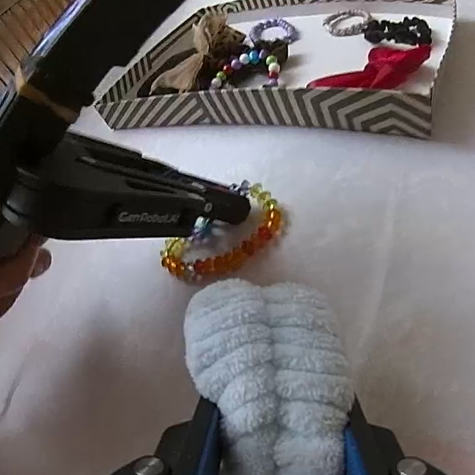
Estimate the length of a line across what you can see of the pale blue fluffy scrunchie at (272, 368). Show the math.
Real size ≈ 3.6 cm
Edges: (221, 420), (352, 386)
Apparent size = √((352 - 221)² + (420 - 386)²) = 135 px
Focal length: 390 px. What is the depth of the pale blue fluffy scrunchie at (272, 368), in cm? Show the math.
Distance from the camera = focal length × real size / apparent size = 390 × 3.6 / 135 = 10.4 cm
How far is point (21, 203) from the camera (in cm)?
10.4
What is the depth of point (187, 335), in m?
0.117
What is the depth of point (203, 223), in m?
0.242
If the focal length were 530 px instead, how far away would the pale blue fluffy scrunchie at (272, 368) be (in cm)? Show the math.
Distance from the camera = focal length × real size / apparent size = 530 × 3.6 / 135 = 14.1 cm
